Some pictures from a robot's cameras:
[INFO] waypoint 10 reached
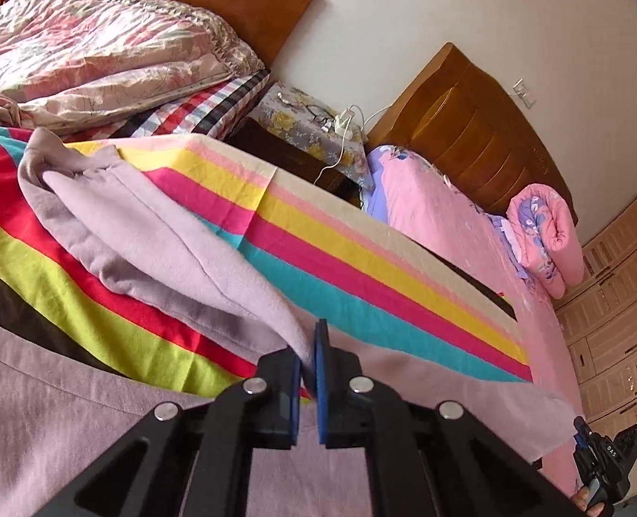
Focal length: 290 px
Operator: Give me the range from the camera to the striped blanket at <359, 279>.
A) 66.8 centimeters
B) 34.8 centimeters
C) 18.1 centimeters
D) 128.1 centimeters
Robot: B)
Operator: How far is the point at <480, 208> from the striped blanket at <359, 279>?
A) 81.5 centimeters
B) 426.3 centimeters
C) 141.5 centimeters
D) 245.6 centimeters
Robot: C)
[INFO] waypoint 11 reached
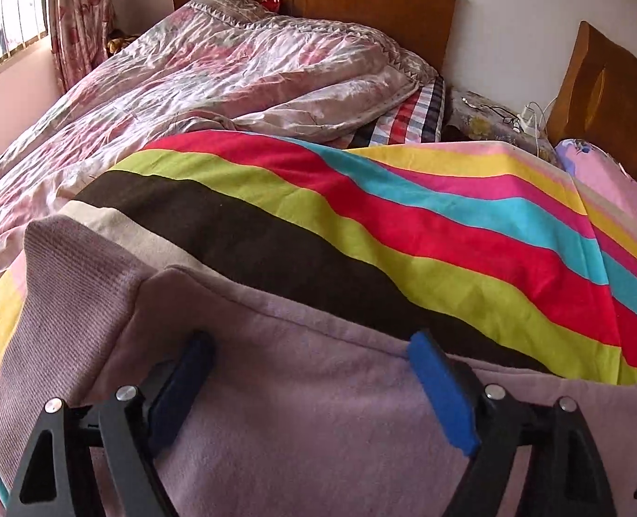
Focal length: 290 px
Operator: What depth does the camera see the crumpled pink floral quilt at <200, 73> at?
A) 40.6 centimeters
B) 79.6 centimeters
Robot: B)
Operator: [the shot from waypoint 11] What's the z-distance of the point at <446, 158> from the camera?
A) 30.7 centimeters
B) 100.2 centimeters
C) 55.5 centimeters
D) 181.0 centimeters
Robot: A)
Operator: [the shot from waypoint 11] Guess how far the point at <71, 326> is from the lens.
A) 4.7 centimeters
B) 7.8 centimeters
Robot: B)
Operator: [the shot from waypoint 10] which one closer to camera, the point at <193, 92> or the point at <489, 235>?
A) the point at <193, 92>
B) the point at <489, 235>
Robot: A)
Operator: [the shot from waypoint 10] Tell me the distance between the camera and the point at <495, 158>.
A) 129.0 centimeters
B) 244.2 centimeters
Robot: A)
